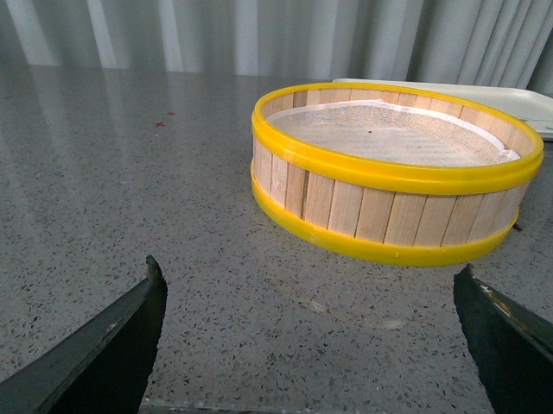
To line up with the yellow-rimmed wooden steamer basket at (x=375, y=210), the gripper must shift right.
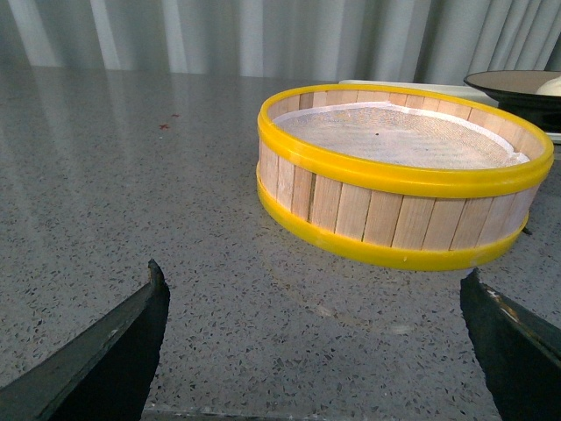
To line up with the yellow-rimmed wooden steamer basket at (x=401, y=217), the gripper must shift right.
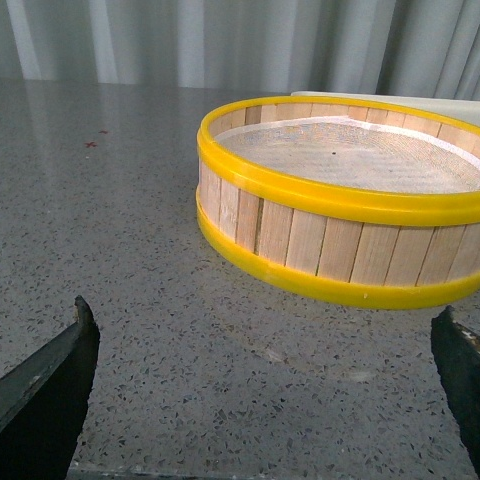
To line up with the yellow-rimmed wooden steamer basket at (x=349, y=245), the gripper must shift right.
